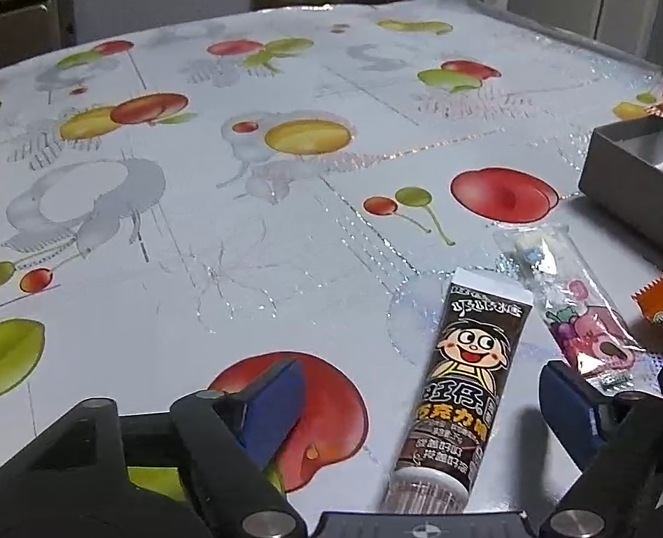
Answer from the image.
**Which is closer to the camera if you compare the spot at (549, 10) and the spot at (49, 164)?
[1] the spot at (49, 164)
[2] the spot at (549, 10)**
1

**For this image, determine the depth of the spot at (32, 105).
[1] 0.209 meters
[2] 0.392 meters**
2

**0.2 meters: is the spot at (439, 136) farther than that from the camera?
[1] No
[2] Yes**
2

